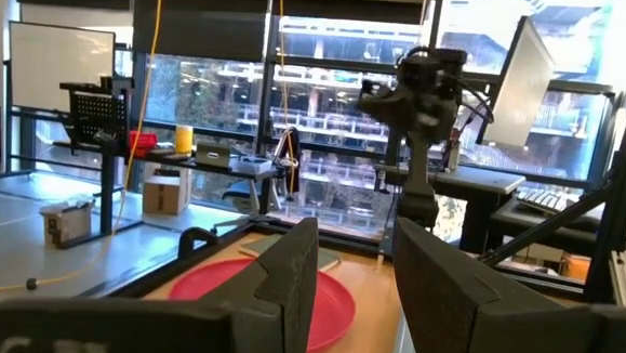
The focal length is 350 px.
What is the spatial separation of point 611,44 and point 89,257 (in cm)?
394.1

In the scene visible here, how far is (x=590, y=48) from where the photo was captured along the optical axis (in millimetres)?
2286

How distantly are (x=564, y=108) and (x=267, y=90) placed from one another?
7.310ft

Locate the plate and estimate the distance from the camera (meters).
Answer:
(328,313), 0.538 meters

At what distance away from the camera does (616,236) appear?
628 mm

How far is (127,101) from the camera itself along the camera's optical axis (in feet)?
7.63

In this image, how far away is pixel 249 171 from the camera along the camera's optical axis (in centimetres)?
229.7

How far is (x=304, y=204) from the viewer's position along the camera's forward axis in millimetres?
2938

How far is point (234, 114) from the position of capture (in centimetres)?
309.7

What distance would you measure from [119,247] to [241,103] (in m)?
1.54

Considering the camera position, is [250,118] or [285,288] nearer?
[285,288]

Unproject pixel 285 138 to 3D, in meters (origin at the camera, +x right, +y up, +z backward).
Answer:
(-0.221, 0.316, -2.892)

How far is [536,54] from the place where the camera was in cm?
103.6

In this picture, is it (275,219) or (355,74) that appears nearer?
(275,219)

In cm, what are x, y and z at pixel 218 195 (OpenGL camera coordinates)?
(-89.1, -18.0, -334.7)

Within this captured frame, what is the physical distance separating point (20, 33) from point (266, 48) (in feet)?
7.20

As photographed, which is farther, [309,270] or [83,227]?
[83,227]

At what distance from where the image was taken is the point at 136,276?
53.4 centimetres
